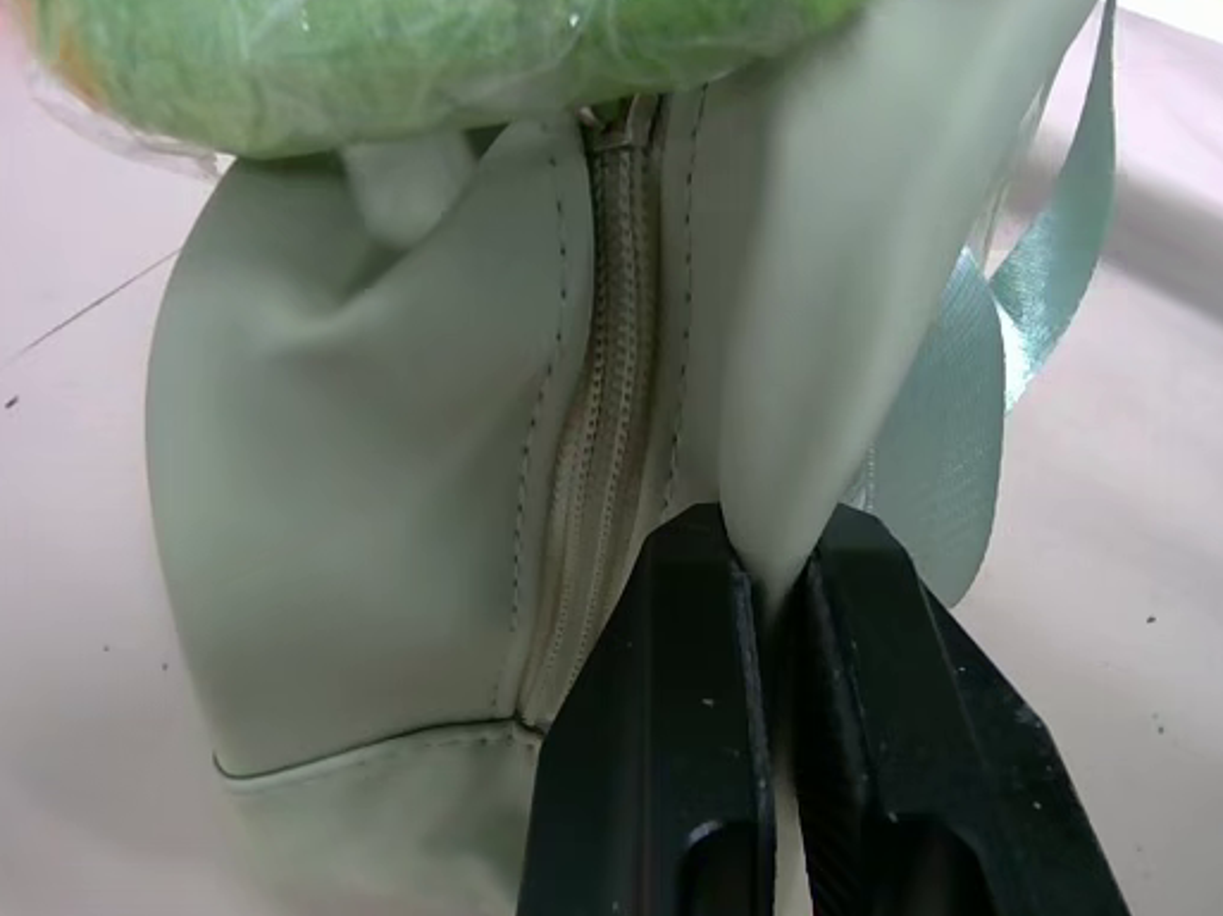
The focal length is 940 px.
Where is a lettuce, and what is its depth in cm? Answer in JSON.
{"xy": [456, 3], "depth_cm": 7.0}
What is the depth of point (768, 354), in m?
0.079
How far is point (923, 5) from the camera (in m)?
0.073
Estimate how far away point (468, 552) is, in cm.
10.4
